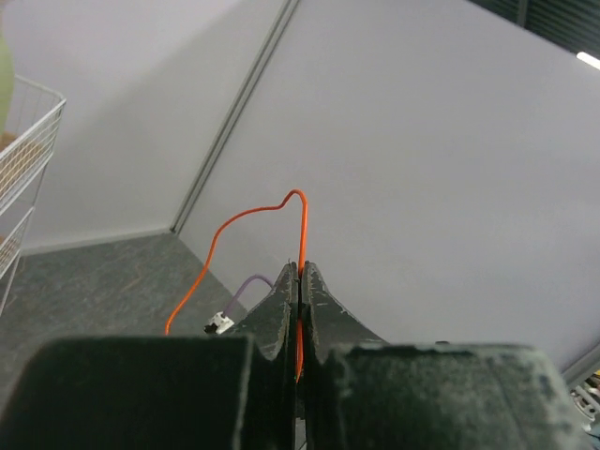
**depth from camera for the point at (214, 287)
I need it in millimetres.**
1064

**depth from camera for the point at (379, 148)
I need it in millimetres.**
879

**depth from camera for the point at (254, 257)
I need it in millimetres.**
1084

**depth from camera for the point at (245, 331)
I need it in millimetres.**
82

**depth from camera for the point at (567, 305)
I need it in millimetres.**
726

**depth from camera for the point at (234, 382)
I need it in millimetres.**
32

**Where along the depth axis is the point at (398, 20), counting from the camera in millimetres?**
830

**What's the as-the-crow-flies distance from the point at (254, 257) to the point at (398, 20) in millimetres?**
715

